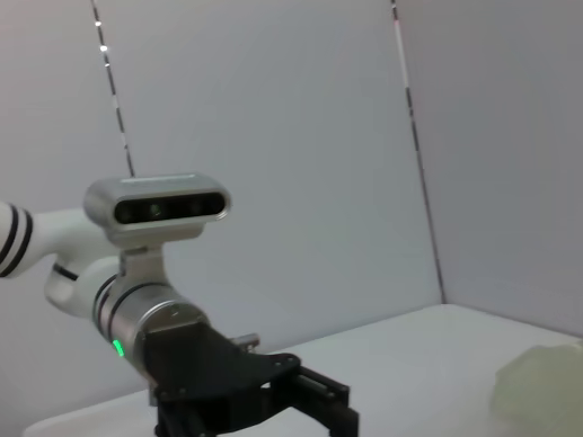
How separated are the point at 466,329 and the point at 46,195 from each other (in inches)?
21.58

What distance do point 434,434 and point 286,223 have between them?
1.342 ft

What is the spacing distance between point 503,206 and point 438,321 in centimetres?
18.7

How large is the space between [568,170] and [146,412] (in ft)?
1.764

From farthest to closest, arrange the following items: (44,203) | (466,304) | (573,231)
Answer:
(466,304) → (44,203) → (573,231)

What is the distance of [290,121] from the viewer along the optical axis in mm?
927

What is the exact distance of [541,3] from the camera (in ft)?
2.326

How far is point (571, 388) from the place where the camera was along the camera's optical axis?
548 millimetres

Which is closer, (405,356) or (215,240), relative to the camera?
(405,356)

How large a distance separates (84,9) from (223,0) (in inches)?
6.89

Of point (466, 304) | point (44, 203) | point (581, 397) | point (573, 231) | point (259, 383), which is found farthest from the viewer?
point (466, 304)

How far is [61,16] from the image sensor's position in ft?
2.729

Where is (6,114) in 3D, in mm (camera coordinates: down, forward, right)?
(-124, 820, -340)

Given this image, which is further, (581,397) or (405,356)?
(405,356)

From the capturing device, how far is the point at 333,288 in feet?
3.151

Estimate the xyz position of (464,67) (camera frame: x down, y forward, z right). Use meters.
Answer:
(-0.188, 0.852, 0.213)

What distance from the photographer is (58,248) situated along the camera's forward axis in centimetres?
55.5

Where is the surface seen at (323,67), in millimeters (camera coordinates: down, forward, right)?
(-207, 936, 43)

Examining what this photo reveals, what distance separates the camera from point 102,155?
2.811 ft

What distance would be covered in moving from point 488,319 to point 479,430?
0.330 metres

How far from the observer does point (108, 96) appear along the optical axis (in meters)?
0.854

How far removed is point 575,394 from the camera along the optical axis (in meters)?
0.545
